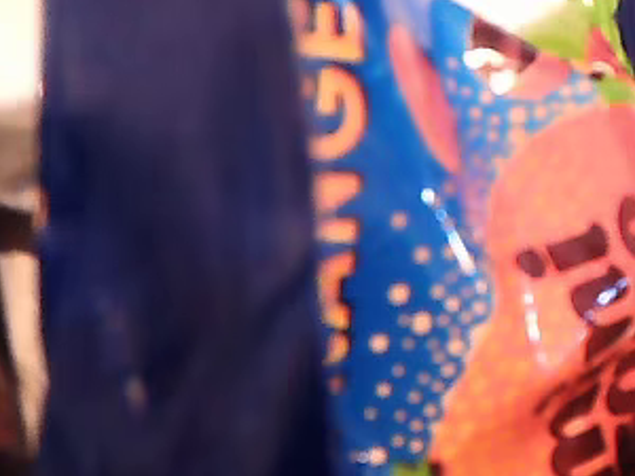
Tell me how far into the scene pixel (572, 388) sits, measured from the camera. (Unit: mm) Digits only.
111
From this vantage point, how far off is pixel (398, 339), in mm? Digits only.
101
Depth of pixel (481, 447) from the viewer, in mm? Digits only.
107
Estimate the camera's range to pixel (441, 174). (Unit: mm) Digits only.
101
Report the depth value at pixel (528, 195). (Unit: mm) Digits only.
108
